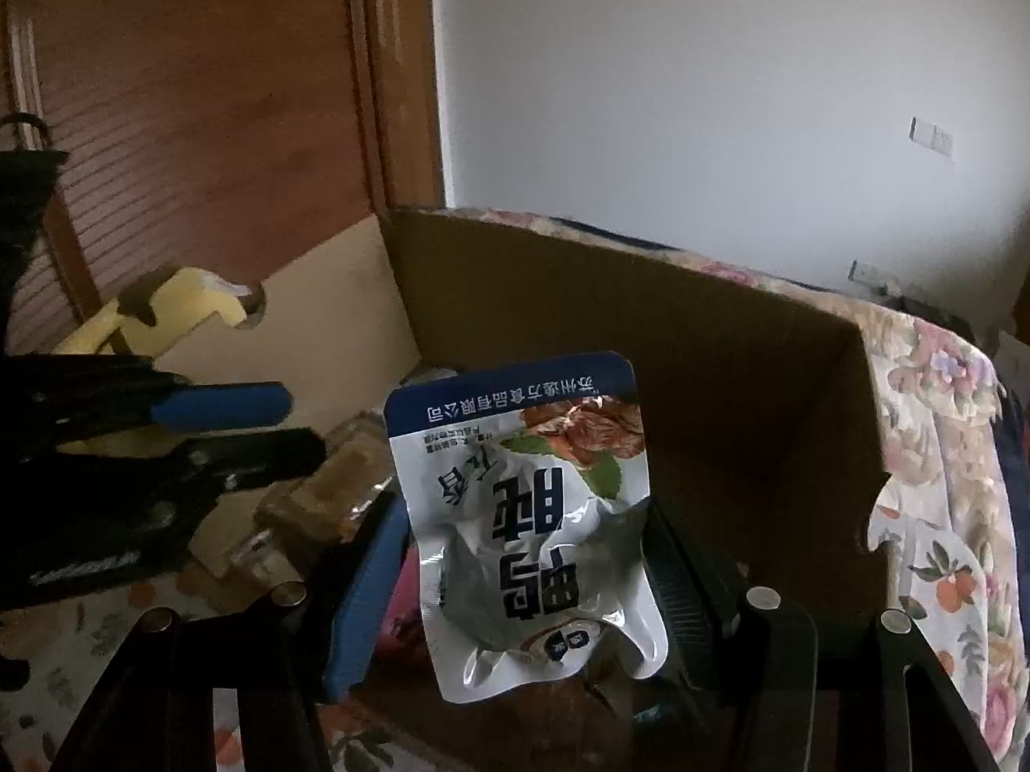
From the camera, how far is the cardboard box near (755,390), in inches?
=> about 9.8 inches
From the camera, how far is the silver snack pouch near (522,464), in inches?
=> about 4.5 inches
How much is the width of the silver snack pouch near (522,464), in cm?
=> about 5.7 centimetres
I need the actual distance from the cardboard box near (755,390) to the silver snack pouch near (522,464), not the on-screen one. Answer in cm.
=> about 18.8 centimetres
